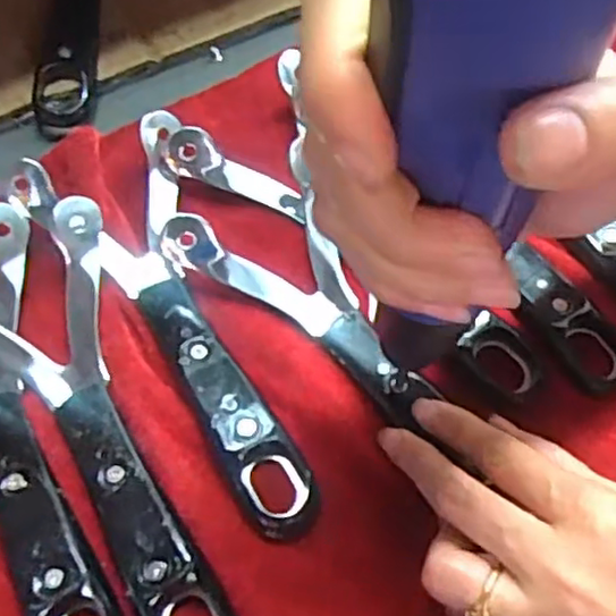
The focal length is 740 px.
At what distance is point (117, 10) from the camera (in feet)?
1.377

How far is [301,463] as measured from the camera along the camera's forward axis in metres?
0.301

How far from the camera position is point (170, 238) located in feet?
1.082

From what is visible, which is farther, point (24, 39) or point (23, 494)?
point (24, 39)

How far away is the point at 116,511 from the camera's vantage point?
29.1cm

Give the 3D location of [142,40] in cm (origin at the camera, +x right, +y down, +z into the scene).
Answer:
(-9.4, -15.2, 41.6)

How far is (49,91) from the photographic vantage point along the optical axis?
0.392m

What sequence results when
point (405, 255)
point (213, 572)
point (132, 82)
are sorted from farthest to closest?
point (132, 82)
point (213, 572)
point (405, 255)

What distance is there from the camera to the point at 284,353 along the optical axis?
0.328m

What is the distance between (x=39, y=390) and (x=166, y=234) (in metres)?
0.087

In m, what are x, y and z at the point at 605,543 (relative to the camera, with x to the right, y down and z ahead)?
(0.097, 0.077, 0.240)

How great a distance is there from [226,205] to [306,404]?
108 mm

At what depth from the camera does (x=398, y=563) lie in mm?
289

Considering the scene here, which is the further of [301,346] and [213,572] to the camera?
[301,346]

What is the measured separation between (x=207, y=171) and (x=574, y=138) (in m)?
0.249

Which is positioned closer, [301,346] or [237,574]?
[237,574]

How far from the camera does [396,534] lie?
0.294 metres

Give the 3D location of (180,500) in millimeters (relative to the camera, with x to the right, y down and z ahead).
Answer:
(-51, 77, 297)

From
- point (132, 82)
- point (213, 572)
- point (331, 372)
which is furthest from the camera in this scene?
point (132, 82)

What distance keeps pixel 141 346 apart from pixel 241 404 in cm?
5.7

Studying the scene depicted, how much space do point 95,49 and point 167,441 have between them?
23.2 cm

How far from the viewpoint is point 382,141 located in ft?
0.484

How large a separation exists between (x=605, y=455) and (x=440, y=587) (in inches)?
4.17
